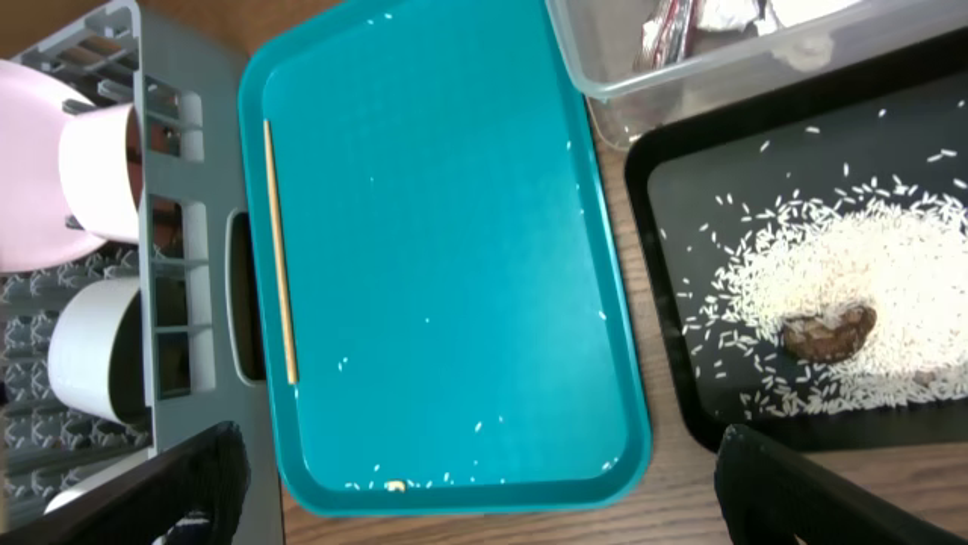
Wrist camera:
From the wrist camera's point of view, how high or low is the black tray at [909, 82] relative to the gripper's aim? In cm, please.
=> up by 5.4
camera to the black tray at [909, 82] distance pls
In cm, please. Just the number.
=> 26.0
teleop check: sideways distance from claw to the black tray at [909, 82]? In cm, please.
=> right by 22.9
